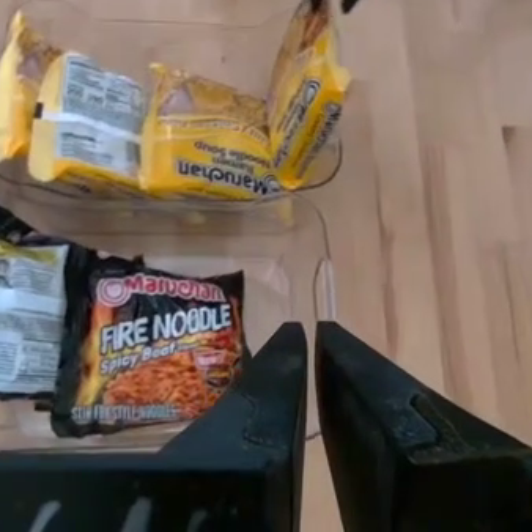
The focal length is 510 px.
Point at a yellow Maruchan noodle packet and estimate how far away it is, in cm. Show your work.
Pixel: (312, 77)
Edges: (282, 185), (329, 5)
Size in pixels = sqrt((329 - 282)^2 + (185 - 5)^2) = 186 px
Real size: about 13.9 cm
Distance = focal length * real size / size in pixels = 510 * 13.9 / 186 = 38.1 cm
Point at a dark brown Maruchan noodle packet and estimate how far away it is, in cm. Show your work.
Pixel: (155, 345)
Edges: (147, 424), (159, 271)
Size in pixels = sqrt((159 - 147)^2 + (424 - 271)^2) = 153 px
Real size: about 10.8 cm
Distance = focal length * real size / size in pixels = 510 * 10.8 / 153 = 36.0 cm
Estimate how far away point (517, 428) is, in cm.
42.8
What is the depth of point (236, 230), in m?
0.46
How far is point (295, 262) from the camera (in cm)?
45.8
